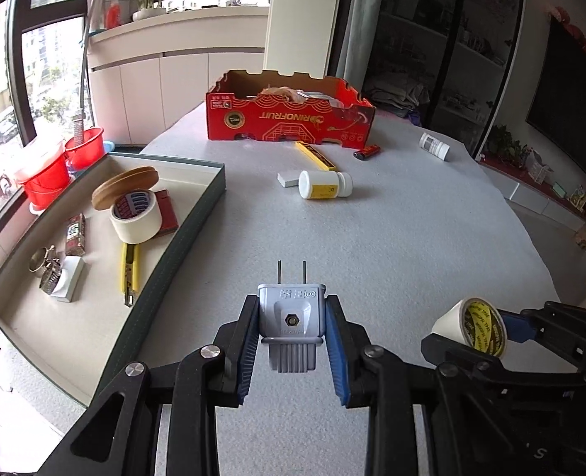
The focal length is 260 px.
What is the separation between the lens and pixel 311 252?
0.853 ft

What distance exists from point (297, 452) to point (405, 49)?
5.314 ft

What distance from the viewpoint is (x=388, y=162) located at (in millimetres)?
430

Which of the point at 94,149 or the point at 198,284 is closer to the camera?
the point at 198,284

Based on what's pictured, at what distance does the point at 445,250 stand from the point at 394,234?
77mm

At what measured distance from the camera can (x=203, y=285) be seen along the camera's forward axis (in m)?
0.217

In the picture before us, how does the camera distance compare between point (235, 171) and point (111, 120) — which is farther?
point (111, 120)

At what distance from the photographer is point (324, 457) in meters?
0.128

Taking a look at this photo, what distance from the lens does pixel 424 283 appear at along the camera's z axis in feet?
0.809

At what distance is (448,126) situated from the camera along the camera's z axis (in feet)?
4.195

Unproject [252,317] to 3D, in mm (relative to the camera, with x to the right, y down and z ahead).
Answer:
(-17, 33, 101)

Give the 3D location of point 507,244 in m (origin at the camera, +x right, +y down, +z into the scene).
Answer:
(0.366, 0.009, 0.320)

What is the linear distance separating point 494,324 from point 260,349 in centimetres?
17.2

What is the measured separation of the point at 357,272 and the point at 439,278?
0.338ft

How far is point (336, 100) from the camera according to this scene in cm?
43.0

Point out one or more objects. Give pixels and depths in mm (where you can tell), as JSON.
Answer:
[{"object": "grey power plug", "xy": [291, 317], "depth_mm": 109}, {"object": "white bottle", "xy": [434, 146], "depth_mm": 489}, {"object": "red cardboard box", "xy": [289, 116], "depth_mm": 394}, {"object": "tape roll", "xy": [137, 214]}, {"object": "white-and-yellow bottle", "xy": [325, 183], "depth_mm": 300}, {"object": "green-edged tray", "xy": [181, 222]}]

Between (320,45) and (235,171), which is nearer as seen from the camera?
(235,171)

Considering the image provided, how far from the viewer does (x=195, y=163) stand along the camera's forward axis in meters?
0.294
